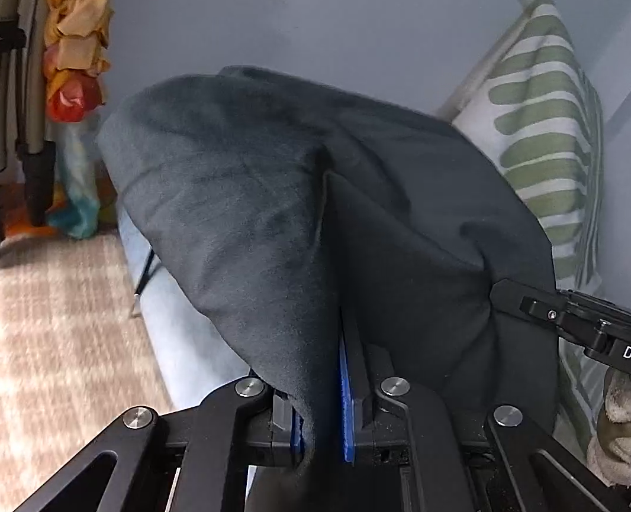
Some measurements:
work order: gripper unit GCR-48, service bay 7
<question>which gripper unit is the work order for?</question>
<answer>the work order is for gripper unit GCR-48.</answer>
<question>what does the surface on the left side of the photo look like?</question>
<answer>it's a beige surface with a faint checked or woven pattern.</answer>
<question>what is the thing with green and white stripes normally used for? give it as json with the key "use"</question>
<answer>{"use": "resting your head or back on, as a pillow or cushion"}</answer>
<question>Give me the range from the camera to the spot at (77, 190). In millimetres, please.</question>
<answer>206 mm</answer>
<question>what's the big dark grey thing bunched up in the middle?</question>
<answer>it's a piece of dark grey fabric, maybe a garment or a cover.</answer>
